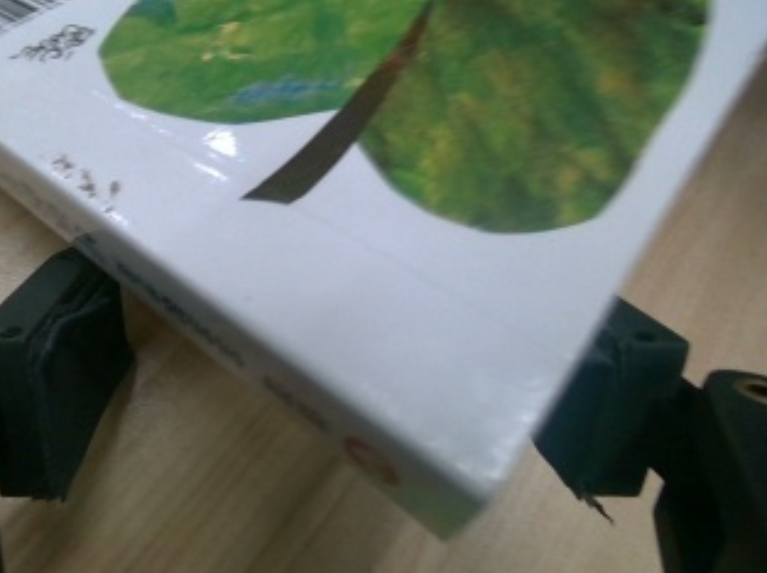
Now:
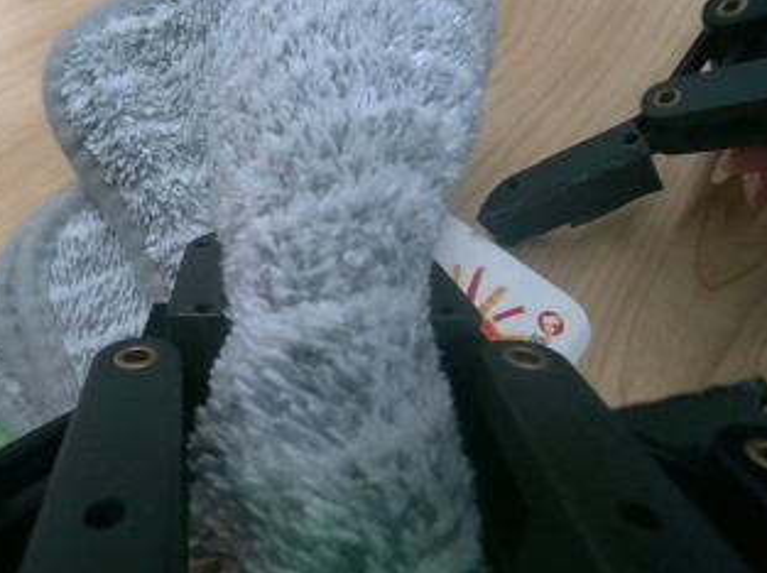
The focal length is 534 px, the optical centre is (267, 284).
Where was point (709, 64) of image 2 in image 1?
moved
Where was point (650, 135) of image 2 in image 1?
moved
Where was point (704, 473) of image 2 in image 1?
on the gripper
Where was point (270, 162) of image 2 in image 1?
out of view
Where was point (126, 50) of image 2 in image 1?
out of view
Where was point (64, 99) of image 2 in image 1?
out of view
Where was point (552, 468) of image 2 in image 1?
on the gripper
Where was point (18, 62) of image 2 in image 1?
out of view
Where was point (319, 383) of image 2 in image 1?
out of view
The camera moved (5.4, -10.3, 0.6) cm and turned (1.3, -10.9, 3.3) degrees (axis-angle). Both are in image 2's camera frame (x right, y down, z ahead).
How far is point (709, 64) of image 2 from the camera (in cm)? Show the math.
Same point in image 1: it moved, so can't triangulate
Depth ≈ 12.5 cm
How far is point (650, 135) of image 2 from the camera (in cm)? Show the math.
Same point in image 1: it moved, so can't triangulate
Depth ≈ 12.0 cm
